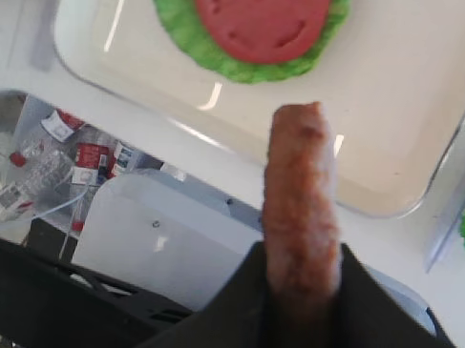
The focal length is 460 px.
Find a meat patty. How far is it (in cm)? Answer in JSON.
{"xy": [300, 201], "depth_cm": 9.1}
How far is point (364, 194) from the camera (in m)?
0.293
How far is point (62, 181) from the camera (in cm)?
110.6
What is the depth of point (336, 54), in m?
0.284
